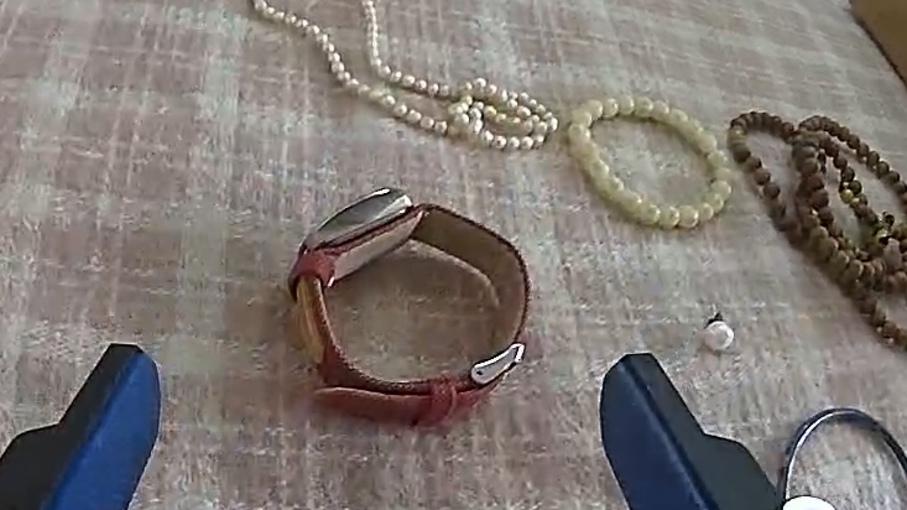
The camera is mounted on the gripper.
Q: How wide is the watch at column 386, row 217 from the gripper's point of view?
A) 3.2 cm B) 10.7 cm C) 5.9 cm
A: C)
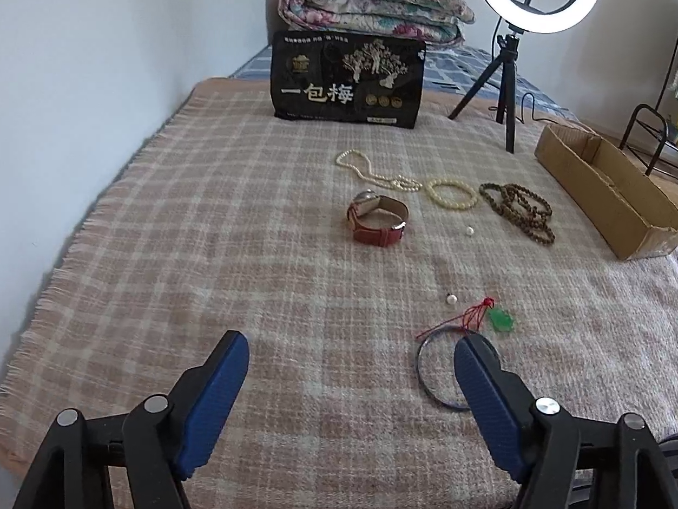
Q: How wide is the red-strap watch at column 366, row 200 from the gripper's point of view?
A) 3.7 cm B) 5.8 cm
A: B)
